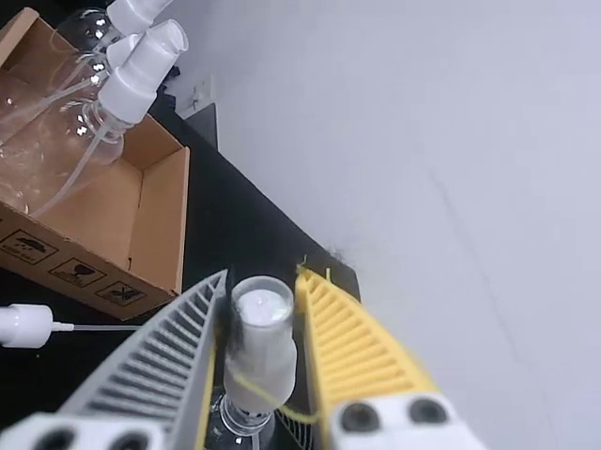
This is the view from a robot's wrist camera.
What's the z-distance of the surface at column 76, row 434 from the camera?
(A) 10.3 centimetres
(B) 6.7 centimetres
B
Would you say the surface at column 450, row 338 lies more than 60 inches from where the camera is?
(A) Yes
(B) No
B
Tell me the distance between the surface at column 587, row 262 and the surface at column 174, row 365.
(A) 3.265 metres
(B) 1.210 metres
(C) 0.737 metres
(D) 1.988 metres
C
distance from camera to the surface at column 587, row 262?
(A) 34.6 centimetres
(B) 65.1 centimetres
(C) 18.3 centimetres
B
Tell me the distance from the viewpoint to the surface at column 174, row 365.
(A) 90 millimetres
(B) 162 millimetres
A
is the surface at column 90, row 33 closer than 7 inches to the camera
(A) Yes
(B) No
B
